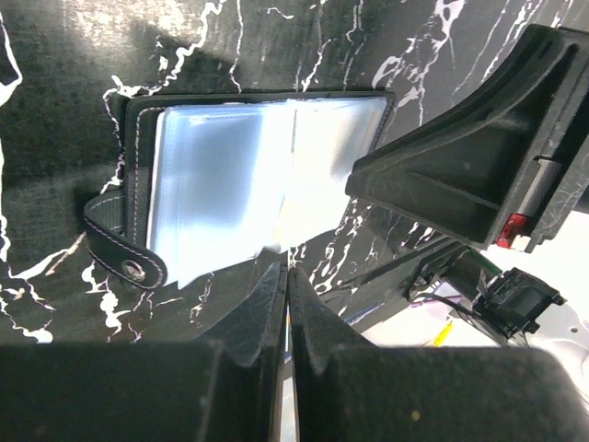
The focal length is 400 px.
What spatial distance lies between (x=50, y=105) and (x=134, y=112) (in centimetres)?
2.8

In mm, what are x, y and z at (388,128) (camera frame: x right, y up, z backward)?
(62, 61, -263)

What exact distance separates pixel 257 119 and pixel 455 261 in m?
0.450

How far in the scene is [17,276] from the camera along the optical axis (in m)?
0.160

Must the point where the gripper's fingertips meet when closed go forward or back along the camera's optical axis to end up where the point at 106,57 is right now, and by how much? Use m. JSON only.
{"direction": "back", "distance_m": 0.019}

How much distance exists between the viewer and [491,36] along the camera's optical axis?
0.273 meters

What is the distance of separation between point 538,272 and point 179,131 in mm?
816

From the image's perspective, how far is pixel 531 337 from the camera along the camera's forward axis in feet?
1.518

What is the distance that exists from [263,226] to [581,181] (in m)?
0.159

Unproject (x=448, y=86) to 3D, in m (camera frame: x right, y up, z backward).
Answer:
(0.107, 0.094, -0.278)

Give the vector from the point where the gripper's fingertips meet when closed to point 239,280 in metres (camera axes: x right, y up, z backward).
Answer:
(-0.034, -0.021, -0.117)

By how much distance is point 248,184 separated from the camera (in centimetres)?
20.9

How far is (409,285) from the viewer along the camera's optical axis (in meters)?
0.528

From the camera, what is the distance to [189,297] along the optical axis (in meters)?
0.243

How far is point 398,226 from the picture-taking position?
15.08 inches

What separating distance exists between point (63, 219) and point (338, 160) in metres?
0.151

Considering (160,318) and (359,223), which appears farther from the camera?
(359,223)

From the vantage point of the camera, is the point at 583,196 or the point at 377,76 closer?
the point at 583,196

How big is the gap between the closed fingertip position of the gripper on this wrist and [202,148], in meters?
0.068

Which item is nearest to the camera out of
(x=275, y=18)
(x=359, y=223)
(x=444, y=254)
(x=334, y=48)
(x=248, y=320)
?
(x=248, y=320)

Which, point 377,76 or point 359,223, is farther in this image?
point 359,223

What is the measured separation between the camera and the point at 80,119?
13.8 centimetres

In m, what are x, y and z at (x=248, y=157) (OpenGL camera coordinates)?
(-0.023, 0.031, -0.197)

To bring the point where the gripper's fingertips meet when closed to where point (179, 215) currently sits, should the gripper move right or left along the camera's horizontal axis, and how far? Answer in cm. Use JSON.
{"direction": "left", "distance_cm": 5.2}

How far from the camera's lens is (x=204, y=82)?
159 millimetres

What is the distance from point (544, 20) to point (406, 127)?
0.148m

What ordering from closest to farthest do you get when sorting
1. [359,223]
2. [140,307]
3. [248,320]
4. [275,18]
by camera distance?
[248,320]
[275,18]
[140,307]
[359,223]
